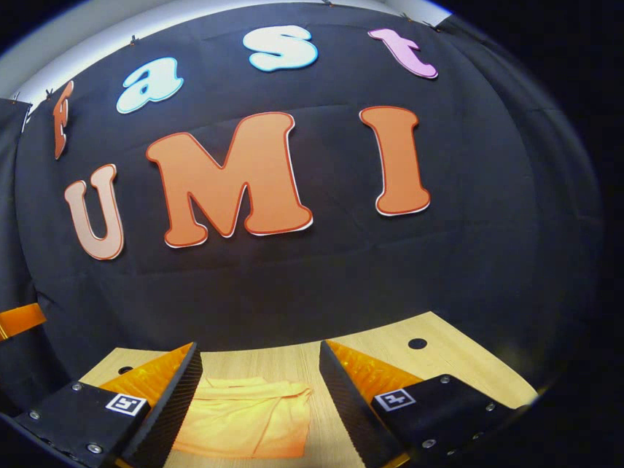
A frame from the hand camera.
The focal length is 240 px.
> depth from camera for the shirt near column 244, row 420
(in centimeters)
30.0 cm or so.
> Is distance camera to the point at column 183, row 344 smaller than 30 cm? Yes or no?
No
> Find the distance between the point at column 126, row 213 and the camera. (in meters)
I'd say 0.463 m.
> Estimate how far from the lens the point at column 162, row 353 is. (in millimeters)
Somewhere near 534 mm.
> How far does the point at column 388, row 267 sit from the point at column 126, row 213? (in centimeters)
Roughly 70.2 cm in a straight line.
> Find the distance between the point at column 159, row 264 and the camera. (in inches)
Looks like 19.6 in.
